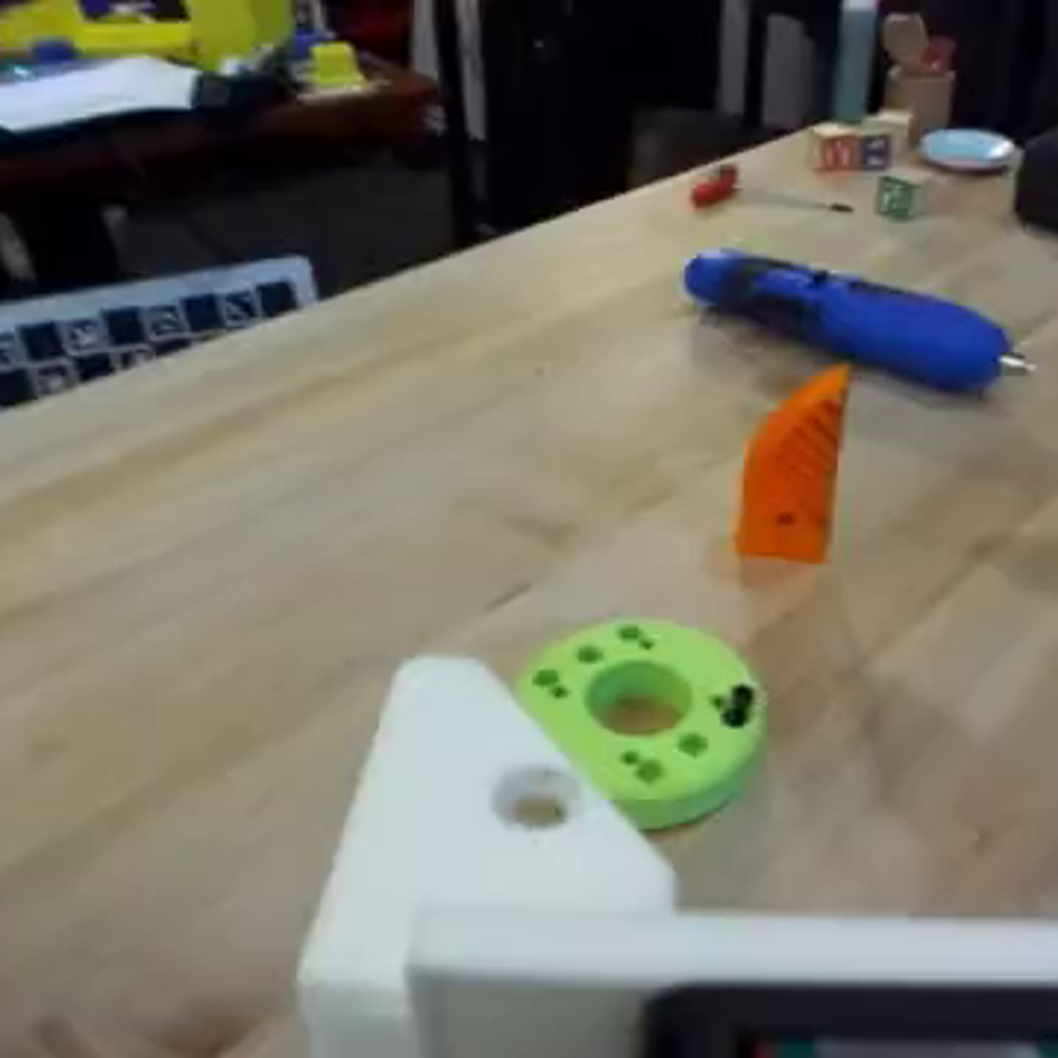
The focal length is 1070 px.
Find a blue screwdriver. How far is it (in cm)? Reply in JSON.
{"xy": [918, 336], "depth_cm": 59.2}
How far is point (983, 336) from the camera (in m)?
0.58
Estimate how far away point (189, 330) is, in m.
1.50
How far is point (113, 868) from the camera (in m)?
0.34
